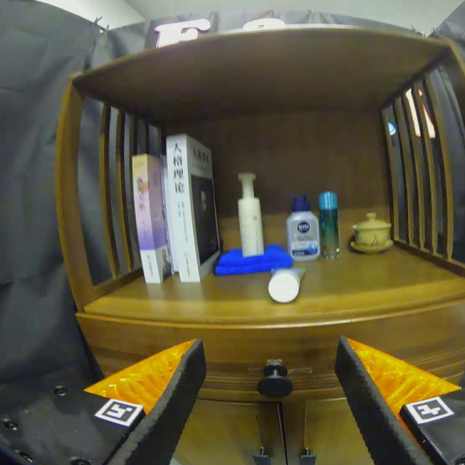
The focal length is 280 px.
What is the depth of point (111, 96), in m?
0.35
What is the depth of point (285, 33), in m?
0.25
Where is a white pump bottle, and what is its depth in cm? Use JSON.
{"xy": [251, 229], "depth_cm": 51.5}
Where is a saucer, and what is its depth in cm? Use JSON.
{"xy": [358, 248], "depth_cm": 52.8}
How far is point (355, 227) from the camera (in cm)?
53.4
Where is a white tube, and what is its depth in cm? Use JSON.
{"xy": [284, 284], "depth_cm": 31.5}
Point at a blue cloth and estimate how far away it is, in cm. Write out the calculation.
Pixel: (236, 264)
Endpoints: (216, 263), (290, 256)
Span in the image = √((290 − 216)² + (263 − 256)²) = 74 px
Physical span ≈ 12.7 cm
Distance from the camera = focal length × physical span ÷ span in the image = 280 × 12.7 ÷ 74 = 48.1 cm
